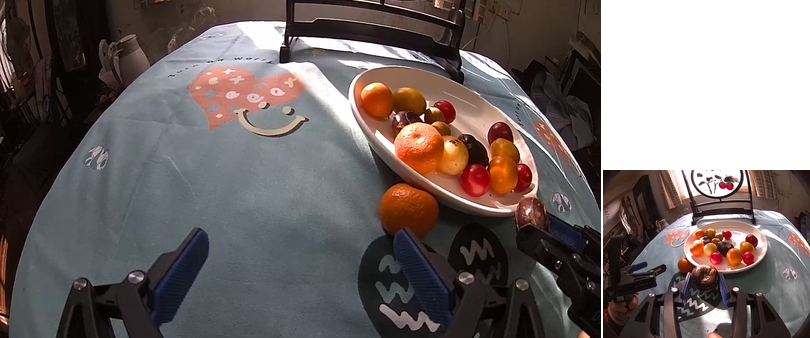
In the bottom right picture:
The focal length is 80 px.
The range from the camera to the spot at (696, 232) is 278 millimetres.
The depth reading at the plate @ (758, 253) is 177 millimetres.
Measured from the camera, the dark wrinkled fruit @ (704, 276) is 113 millimetres away.
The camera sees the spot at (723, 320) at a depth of 106 millimetres.
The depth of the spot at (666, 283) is 197 millimetres.
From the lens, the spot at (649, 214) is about 1134 millimetres away.
